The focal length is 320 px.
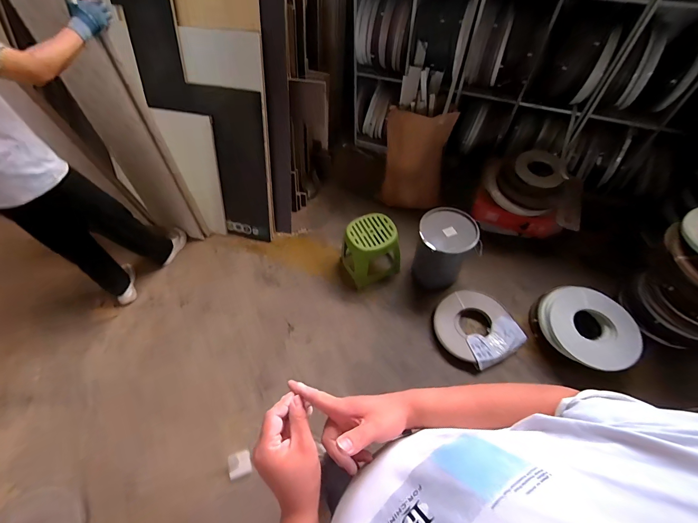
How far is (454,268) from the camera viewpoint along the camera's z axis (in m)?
1.676

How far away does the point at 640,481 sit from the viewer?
0.203m

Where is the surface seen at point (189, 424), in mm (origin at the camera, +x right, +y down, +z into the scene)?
(-721, 740, 1428)

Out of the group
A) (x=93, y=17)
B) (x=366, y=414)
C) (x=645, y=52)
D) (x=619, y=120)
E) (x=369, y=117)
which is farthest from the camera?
(x=369, y=117)

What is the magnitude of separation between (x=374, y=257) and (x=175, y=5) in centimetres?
151.1

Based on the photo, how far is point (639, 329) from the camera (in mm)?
1478

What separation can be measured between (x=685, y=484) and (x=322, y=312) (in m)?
1.604

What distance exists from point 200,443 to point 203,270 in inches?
37.96

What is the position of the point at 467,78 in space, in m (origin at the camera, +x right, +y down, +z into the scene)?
(0.672, -1.037, 1.788)

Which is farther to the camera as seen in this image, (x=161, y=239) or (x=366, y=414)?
(x=161, y=239)

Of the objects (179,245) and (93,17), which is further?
(179,245)

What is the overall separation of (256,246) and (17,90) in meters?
1.217

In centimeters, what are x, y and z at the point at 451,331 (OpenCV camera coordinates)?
(52.2, 36.0, 161.0)

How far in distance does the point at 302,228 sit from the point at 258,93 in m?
0.808

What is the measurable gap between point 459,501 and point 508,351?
4.855 feet

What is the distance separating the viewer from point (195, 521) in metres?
1.277

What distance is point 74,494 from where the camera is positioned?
131.4 centimetres

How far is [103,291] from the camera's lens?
5.974ft

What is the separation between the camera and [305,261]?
1.943m

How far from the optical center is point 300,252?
78.30 inches

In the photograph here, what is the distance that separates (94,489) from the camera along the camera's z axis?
4.333 ft

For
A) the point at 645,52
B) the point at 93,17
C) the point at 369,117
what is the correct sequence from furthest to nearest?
the point at 369,117 > the point at 645,52 > the point at 93,17
